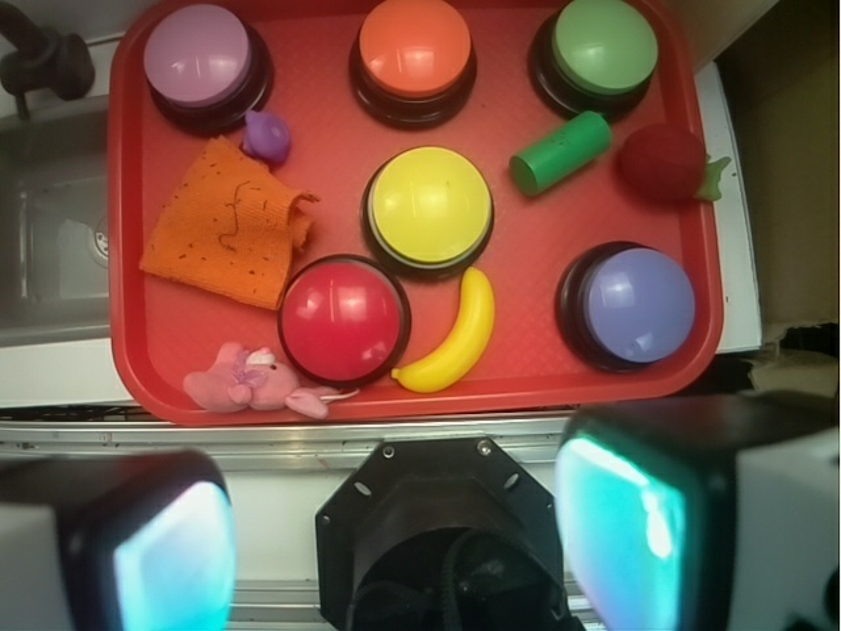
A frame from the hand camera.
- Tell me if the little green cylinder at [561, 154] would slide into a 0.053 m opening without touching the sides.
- yes
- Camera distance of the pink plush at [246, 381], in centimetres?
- ~26.4 cm
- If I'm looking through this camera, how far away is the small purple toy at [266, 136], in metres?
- ~0.282 m
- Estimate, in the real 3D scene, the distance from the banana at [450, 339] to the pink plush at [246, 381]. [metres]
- ~0.130 m
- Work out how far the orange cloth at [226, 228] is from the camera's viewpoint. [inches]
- ~10.6 in
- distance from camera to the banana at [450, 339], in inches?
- ~11.1 in
